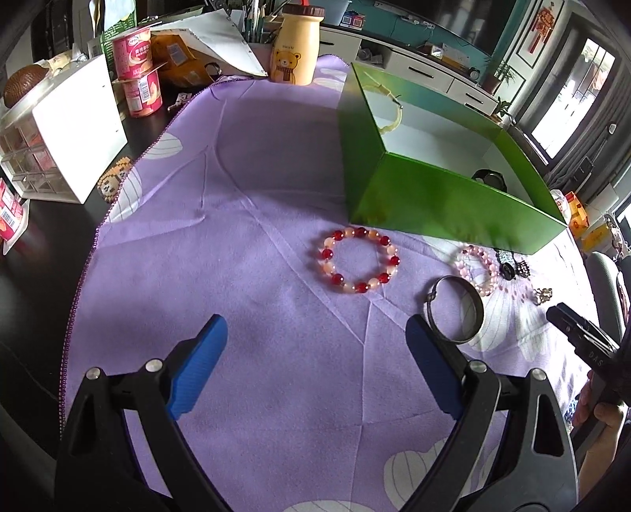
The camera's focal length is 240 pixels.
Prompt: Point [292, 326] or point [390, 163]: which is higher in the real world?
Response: Point [390, 163] is higher.

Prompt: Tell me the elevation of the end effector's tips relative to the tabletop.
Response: I'd estimate 19 millimeters.

